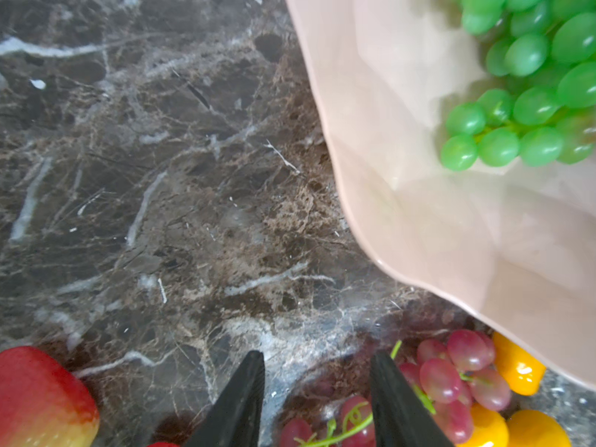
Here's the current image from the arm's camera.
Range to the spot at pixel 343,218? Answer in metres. The depth is 0.146 metres.
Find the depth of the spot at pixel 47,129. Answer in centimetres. I'd say 14.1 centimetres.
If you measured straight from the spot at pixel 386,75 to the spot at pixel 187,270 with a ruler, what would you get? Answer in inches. My estimate is 5.8 inches.
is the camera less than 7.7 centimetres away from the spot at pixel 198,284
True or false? False
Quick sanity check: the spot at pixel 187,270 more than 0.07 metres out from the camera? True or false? True
